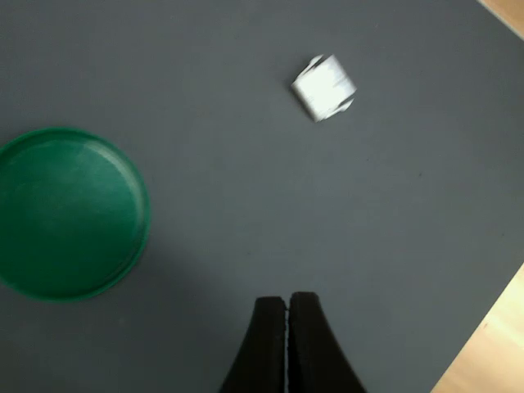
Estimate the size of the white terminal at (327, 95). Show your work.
True size ≈ 3.0 cm
Edges: (308, 65), (339, 112)
Apparent size = √((339 − 308)² + (112 − 65)²) = 56 px
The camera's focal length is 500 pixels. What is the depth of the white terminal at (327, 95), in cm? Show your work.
Depth = focal length × true size ÷ apparent size = 500 × 3.0 ÷ 56 = 26.8 cm
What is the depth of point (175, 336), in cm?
27.1
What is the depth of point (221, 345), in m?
0.27
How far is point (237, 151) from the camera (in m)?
0.27
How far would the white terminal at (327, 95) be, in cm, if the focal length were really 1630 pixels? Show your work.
Depth = focal length × true size ÷ apparent size = 1630 × 3.0 ÷ 56 = 87.3 cm
